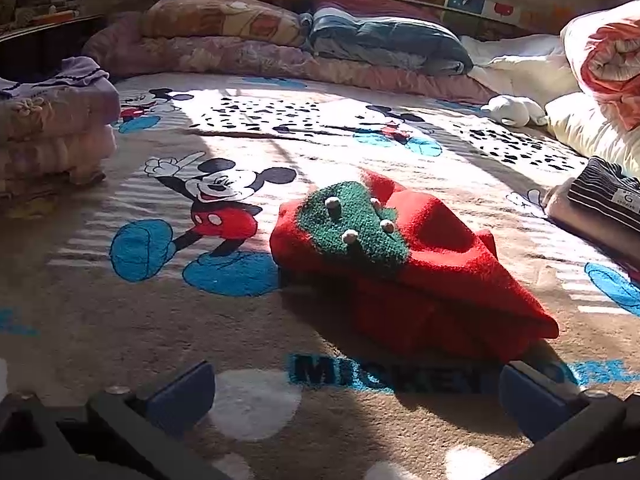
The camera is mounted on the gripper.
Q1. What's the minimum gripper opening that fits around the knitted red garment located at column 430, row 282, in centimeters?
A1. About 13.5 cm across.

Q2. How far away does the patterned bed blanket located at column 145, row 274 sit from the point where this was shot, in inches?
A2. About 16.0 in from the camera.

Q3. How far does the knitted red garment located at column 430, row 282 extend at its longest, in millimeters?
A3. It's 253 mm long.

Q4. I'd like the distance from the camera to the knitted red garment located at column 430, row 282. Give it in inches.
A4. It's roughly 14.6 in from the lens.

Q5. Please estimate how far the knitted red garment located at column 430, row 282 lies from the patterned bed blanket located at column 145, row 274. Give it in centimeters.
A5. Approximately 27.5 cm.

